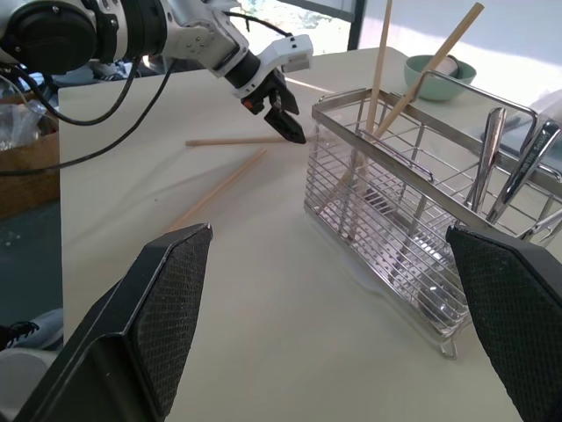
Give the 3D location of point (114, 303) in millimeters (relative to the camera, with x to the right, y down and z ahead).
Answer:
(-29, 17, 62)

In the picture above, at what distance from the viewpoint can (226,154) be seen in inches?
20.02

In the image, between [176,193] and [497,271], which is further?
[176,193]

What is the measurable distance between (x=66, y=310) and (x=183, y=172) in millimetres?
221

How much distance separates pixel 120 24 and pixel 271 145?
264mm

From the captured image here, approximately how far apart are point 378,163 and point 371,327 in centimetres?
15.4

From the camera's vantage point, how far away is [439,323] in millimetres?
314

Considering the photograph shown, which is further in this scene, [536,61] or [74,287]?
[536,61]

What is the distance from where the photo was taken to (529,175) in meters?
0.238

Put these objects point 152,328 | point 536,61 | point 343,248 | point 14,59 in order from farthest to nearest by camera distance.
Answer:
point 536,61 > point 343,248 > point 14,59 > point 152,328

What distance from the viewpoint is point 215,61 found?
405 mm

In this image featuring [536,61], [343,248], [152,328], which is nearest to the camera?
[152,328]

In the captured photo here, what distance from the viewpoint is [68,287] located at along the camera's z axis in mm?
336

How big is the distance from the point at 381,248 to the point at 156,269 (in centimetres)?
31.7

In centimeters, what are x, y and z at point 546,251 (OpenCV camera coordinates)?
(5.8, 0.9, 7.4)

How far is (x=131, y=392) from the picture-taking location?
0.061 metres

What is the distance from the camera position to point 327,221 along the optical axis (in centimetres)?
40.0

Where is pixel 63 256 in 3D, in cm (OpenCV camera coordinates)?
(-22.4, 4.8, 36.2)

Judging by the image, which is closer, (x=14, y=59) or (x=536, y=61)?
(x=14, y=59)

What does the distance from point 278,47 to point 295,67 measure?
1.35 inches

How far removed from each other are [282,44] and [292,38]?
0.016 metres

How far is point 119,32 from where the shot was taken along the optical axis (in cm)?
31.2

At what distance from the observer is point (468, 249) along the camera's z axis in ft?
0.302
